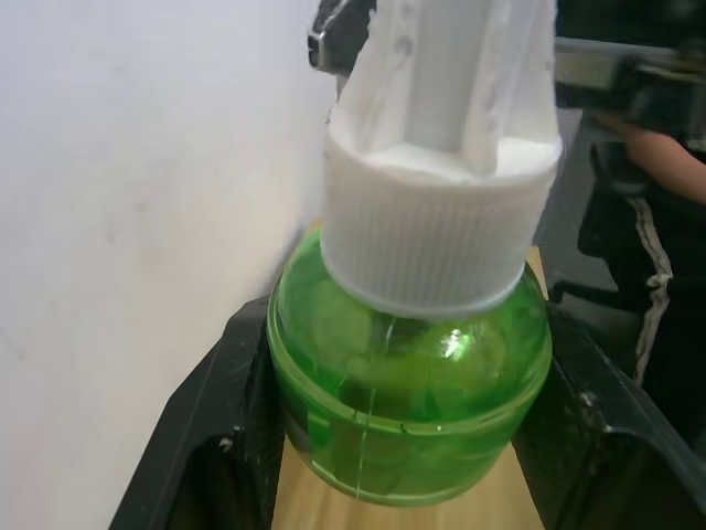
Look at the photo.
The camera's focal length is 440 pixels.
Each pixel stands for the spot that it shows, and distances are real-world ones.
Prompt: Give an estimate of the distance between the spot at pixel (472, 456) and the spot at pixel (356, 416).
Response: ~0.8 inches

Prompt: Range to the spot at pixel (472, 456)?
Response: ~2.5 inches

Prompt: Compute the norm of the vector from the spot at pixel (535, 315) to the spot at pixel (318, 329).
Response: ~1.2 inches

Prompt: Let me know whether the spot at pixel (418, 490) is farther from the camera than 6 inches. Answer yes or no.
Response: no

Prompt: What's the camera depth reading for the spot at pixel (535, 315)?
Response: ~2.5 inches

